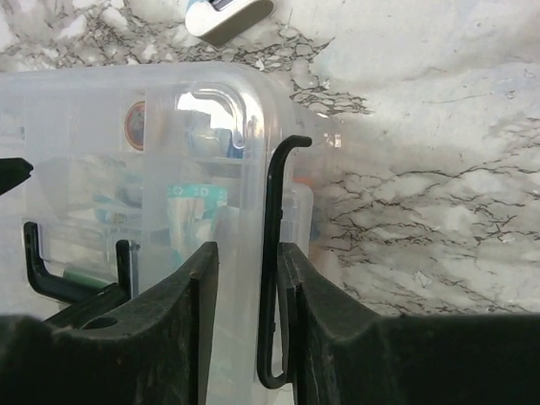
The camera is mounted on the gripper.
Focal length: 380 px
Does the gap between the lens and the surface at (33, 128) exceed 400 mm? Write 1 for yes and 0 for no.
0

distance camera the surface at (28, 74)
Answer in millimeters.
200

How far is the surface at (378, 63) from where the picture was taken (millimeters)?
248

Tell me whether the surface at (157, 222) is closer to the camera than the surface at (205, 270). Write 1 for yes and 0 for no.
0

